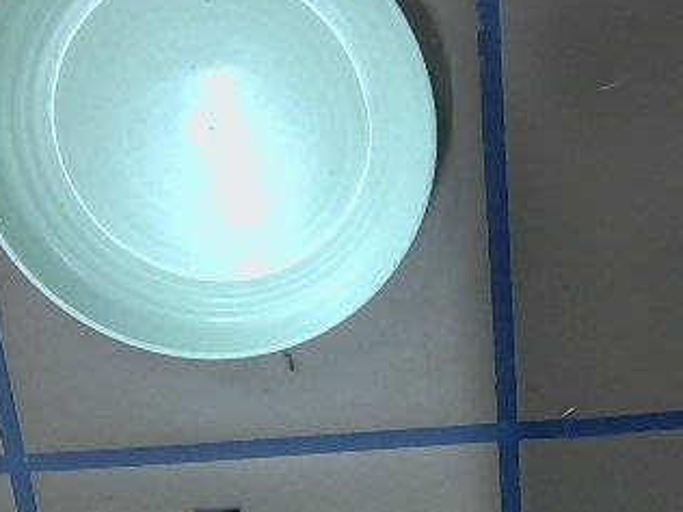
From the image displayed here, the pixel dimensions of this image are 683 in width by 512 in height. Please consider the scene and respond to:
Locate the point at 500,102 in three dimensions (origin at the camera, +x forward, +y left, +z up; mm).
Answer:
(441, -70, 68)

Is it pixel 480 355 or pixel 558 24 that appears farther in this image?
pixel 480 355

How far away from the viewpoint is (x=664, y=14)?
423 mm

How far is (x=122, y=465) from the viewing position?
507mm

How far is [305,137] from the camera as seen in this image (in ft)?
1.465

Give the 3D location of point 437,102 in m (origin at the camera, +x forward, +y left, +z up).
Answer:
(0.444, -0.042, 0.067)

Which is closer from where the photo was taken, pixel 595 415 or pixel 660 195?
pixel 660 195

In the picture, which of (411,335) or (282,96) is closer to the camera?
(282,96)

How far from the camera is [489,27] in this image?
0.433 metres

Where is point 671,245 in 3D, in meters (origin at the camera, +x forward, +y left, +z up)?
(0.451, -0.151, 0.005)

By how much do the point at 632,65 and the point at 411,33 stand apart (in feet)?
0.324

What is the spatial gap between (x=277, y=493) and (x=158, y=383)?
0.079 metres

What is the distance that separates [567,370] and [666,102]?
13.3 cm

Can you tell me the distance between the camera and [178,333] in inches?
18.19

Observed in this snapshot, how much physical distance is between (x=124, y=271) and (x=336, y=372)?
10.6cm

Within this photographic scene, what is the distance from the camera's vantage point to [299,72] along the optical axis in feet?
1.441

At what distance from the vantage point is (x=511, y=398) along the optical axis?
47.9 centimetres

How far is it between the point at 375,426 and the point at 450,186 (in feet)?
0.406

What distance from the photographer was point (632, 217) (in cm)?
44.9

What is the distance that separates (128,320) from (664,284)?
243 mm

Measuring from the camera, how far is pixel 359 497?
501mm
